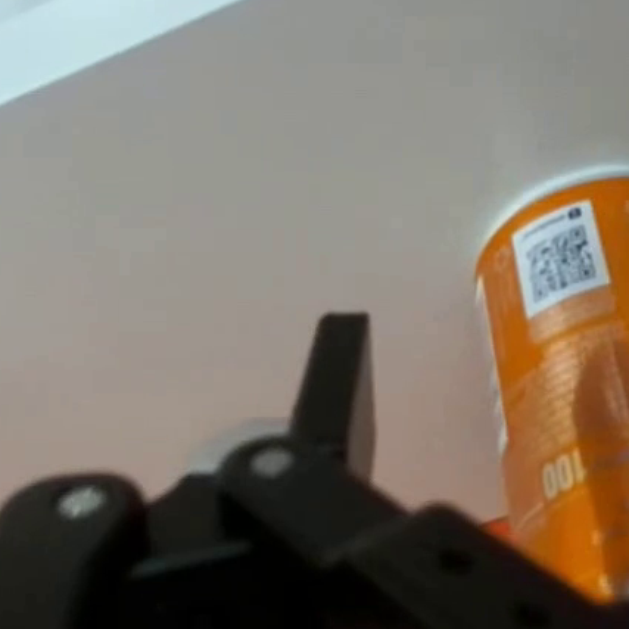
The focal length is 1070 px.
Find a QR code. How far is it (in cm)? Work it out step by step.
Position in the image: (557, 245)
Endpoints: (519, 270), (598, 246)
Size in the image = √((598 - 519)² + (270 - 246)²) = 83 px
Physical size ≈ 1.6 cm
Distance from the camera = focal length × physical size / size in the image = 1070 × 1.6 / 83 = 20.6 cm
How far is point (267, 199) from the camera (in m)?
0.21
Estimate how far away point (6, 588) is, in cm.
9.4
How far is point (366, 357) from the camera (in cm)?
14.6
